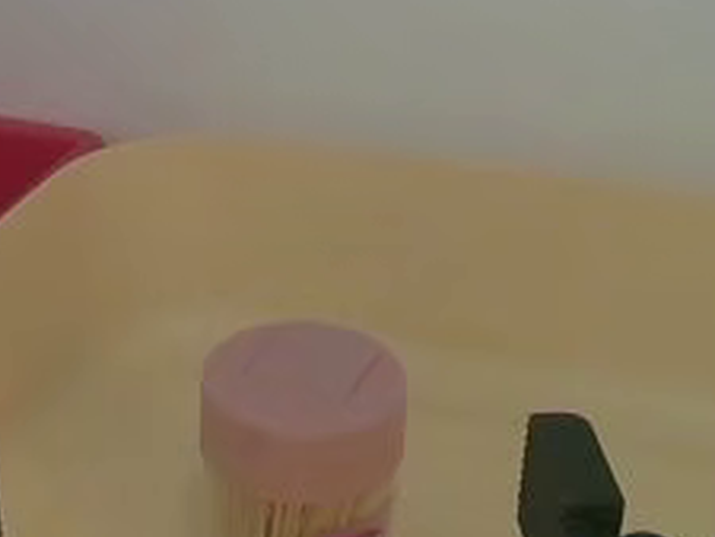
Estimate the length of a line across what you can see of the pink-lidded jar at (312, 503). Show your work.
True size ≈ 4.2 cm
Edges: (214, 503), (392, 503)
Size in the image = 392 - 214 = 178 px
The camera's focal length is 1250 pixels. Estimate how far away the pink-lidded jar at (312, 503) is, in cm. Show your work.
Distance = focal length × true size / size in the image = 1250 × 4.2 / 178 = 29.5 cm
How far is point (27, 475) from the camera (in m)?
0.392
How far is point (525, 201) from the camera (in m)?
0.413
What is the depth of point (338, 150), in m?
0.430
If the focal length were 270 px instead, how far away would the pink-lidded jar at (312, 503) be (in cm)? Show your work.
Distance = focal length × true size / size in the image = 270 × 4.2 / 178 = 6.4 cm
